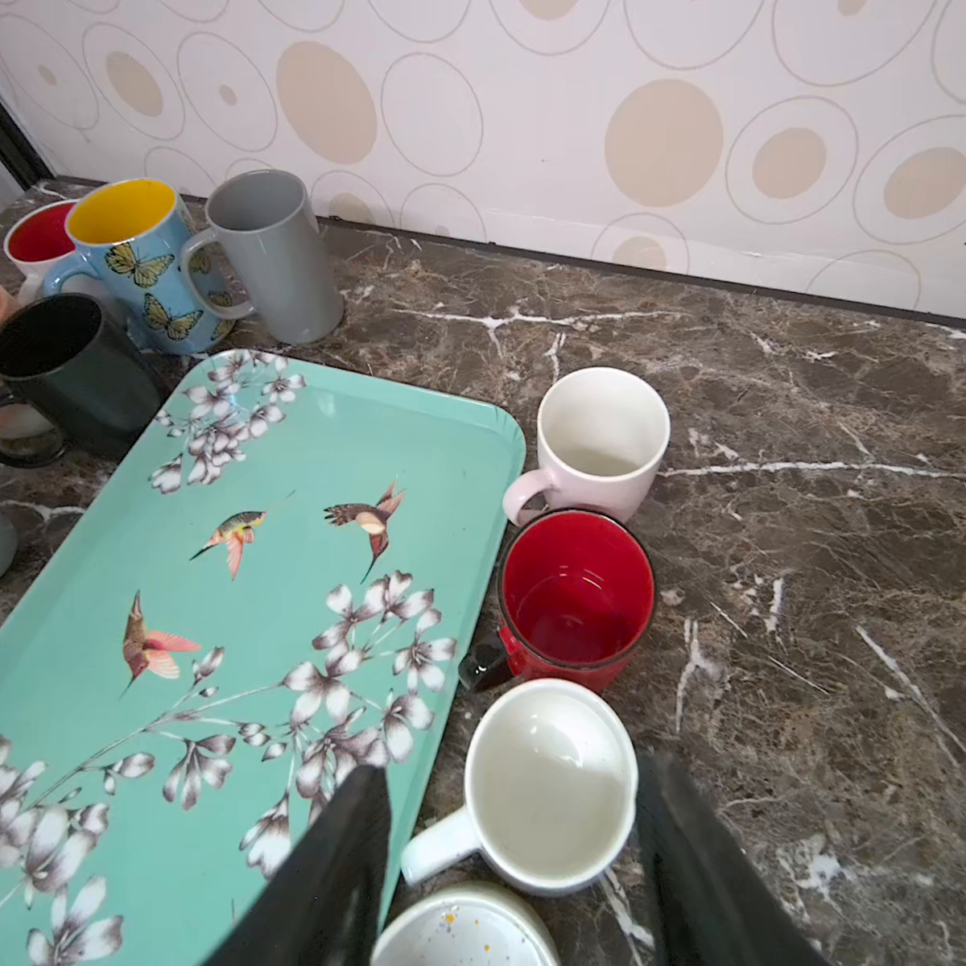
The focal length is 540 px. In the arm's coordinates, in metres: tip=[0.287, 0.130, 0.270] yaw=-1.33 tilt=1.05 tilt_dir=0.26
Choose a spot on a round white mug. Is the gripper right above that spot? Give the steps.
Round white mug: pixel (543, 816)
Spot straight below the gripper: (525, 837)
Offset right in the image ≈ 0.009 m
Offset up in the image ≈ 0.007 m
Image right, in the arm's axes = (cos(yaw), sin(yaw)) = (cos(-1.33), sin(-1.33)) = (0.238, -0.971)
Image up, in the arm's axes = (-sin(yaw), cos(yaw)) = (0.971, 0.238)
Move = offset right · image right + offset up · image up = 0.009 · (0.238, -0.971) + 0.007 · (0.971, 0.238) = (0.009, -0.007) m
Goal = tip + move = (0.287, 0.130) + (0.009, -0.007) = (0.296, 0.123) m
Length of the move = √(0.009² + (-0.007)²) = 0.011 m
Lined up (within 0.02 m)? 0.011 < 0.02, so yes
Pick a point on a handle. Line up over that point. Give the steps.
Handle: pixel (447, 840)
Spot straight below the gripper: (525, 837)
Offset right in the image ≈ -0.036 m
Offset up in the image ≈ -0.001 m
Image right, in the arm's axes = (cos(yaw), sin(yaw)) = (cos(-1.33), sin(-1.33)) = (0.238, -0.971)
Image up, in the arm's axes = (-sin(yaw), cos(yaw)) = (0.971, 0.238)
Move = offset right · image right + offset up · image up = -0.036 · (0.238, -0.971) + (-0.001) · (0.971, 0.238) = (-0.010, 0.035) m
Goal = tip + move = (0.287, 0.130) + (-0.010, 0.035) = (0.277, 0.165) m
Length of the move = √((-0.010)² + 0.035²) = 0.036 m
Lined up before the move (within 0.02 m)? 0.036 ≥ 0.02, so no
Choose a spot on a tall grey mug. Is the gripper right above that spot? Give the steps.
Tall grey mug: pixel (265, 233)
Spot straight below the gripper: (525, 837)
Offset right in the image ≈ -0.196 m
Offset up in the image ≈ 0.366 m
Image right, in the arm's axes = (cos(yaw), sin(yaw)) = (cos(-1.33), sin(-1.33)) = (0.238, -0.971)
Image up, in the arm's axes = (-sin(yaw), cos(yaw)) = (0.971, 0.238)
Move = offset right · image right + offset up · image up = -0.196 · (0.238, -0.971) + 0.366 · (0.971, 0.238) = (0.309, 0.277) m
Goal = tip + move = (0.287, 0.130) + (0.309, 0.277) = (0.596, 0.407) m
Length of the move = √(0.309² + 0.277²) = 0.415 m
Lined up (within 0.02 m)? 0.415 ≥ 0.02, so no
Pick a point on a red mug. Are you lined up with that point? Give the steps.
Red mug: pixel (575, 575)
Spot straight below the gripper: (525, 837)
Offset right in the image ≈ 0.034 m
Offset up in the image ≈ 0.139 m
Image right, in the arm's axes = (cos(yaw), sin(yaw)) = (cos(-1.33), sin(-1.33)) = (0.238, -0.971)
Image up, in the arm's axes = (-sin(yaw), cos(yaw)) = (0.971, 0.238)
Move = offset right · image right + offset up · image up = 0.034 · (0.238, -0.971) + 0.139 · (0.971, 0.238) = (0.143, 0.000) m
Goal = tip + move = (0.287, 0.130) + (0.143, 0.000) = (0.430, 0.130) m
Length of the move = √(0.143² + 0.000²) = 0.143 m
Lined up (within 0.02 m)? 0.143 ≥ 0.02, so no
